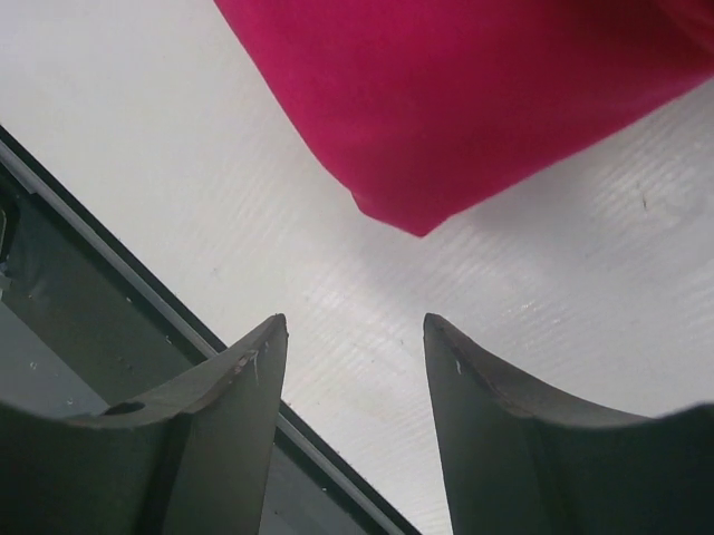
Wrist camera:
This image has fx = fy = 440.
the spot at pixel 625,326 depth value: 17.3 centimetres
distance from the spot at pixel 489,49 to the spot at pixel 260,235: 14.0 centimetres
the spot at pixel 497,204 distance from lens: 17.2 centimetres
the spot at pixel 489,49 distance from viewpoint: 13.7 centimetres
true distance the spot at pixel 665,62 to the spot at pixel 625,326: 9.7 centimetres
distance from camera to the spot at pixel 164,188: 24.1 centimetres
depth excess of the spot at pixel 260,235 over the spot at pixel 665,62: 10.3 centimetres
